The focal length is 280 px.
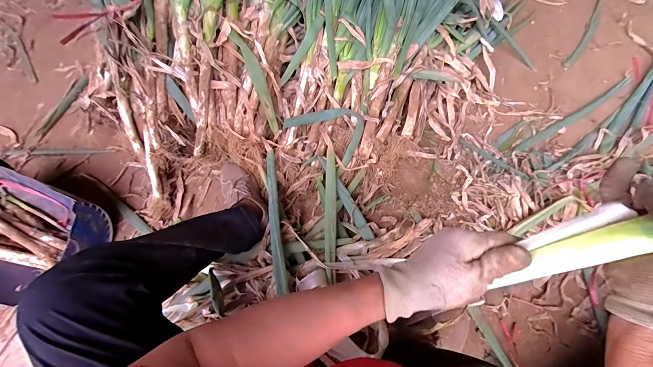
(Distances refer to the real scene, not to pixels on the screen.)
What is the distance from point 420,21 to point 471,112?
0.977 ft

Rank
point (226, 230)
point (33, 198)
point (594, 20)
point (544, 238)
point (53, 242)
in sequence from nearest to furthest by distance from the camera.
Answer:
point (544, 238)
point (226, 230)
point (53, 242)
point (33, 198)
point (594, 20)

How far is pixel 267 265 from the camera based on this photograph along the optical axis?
662mm

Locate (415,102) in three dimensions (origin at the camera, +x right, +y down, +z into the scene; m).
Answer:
(0.236, -0.214, 0.751)

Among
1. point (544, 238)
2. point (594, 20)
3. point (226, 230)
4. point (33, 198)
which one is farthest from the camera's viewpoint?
point (594, 20)

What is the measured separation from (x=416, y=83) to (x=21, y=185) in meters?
1.16

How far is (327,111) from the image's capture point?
30.24 inches

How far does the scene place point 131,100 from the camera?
734mm

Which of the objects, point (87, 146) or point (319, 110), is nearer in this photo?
point (319, 110)

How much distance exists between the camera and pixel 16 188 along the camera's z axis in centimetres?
82.0

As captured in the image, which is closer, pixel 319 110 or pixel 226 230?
pixel 226 230

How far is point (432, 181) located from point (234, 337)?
639mm

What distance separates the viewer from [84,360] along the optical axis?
36.7 centimetres

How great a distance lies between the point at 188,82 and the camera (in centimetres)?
70.4

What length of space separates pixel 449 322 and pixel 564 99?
746 mm

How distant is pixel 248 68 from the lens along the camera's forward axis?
2.376 feet

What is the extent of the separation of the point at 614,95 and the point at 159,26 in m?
1.27

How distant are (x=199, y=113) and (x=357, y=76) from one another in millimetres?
424

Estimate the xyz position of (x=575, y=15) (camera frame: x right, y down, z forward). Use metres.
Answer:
(0.848, -0.571, 0.967)

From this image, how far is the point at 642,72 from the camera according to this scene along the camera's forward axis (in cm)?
85.5

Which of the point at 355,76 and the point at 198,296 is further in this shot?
the point at 355,76

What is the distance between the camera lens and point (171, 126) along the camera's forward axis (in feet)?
2.51

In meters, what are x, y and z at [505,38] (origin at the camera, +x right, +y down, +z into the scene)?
(0.580, -0.472, 0.923)
